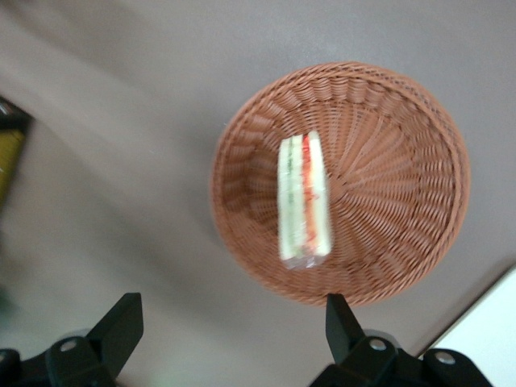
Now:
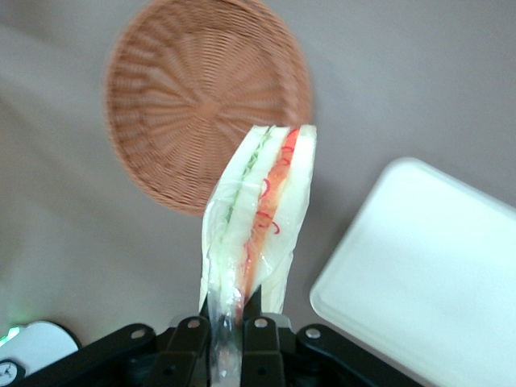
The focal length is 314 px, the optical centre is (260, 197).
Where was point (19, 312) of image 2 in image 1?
hidden
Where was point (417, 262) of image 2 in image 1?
out of view
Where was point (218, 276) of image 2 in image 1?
moved
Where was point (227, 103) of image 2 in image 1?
[351, 184]
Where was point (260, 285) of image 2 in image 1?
moved
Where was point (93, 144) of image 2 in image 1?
[175, 204]
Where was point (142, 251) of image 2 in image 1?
[221, 318]
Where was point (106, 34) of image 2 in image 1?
[208, 85]
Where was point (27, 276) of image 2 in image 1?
[75, 331]
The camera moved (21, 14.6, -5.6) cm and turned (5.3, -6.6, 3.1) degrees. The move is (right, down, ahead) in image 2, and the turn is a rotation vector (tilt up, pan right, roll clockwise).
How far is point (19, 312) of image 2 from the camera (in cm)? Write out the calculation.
Match in image 1: hidden, so can't triangulate
Estimated depth: about 62.9 cm
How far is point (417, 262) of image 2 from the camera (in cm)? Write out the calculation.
Match in image 1: out of view, so can't triangulate
Estimated depth: about 43.6 cm
